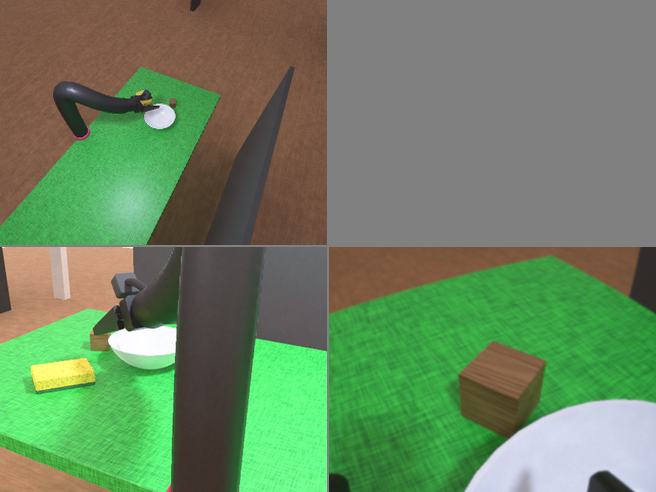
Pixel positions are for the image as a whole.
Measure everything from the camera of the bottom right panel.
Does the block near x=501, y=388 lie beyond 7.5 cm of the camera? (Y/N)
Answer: Y
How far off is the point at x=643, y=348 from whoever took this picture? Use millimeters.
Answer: It's roughly 280 mm from the lens.
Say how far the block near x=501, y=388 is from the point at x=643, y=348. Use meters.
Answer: My estimate is 0.175 m.
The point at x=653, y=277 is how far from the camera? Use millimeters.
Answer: Somewhere near 580 mm.
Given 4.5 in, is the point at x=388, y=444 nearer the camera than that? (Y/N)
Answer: N
